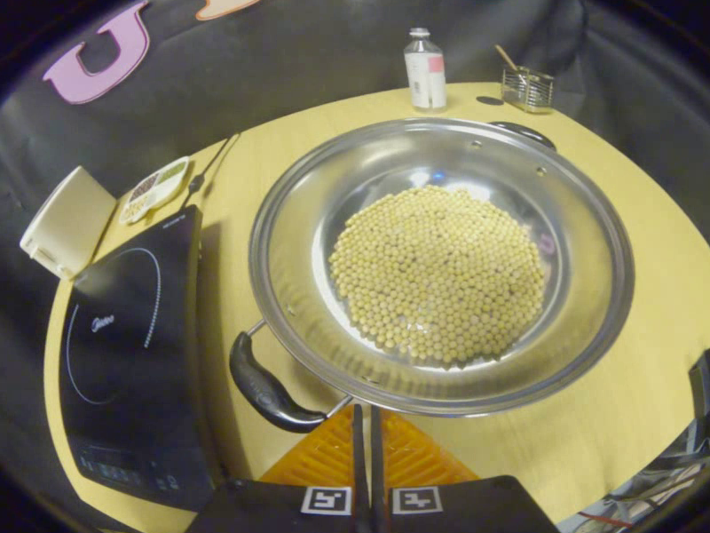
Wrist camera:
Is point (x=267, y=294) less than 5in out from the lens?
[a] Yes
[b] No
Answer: b
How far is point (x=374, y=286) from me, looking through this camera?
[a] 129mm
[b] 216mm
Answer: b
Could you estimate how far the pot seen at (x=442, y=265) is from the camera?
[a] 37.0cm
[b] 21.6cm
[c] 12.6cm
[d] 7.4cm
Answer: b
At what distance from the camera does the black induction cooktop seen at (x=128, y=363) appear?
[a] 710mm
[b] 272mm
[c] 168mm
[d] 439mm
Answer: c
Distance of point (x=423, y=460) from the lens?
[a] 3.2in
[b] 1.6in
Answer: a
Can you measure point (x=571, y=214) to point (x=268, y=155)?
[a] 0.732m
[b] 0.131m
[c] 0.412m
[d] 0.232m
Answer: c
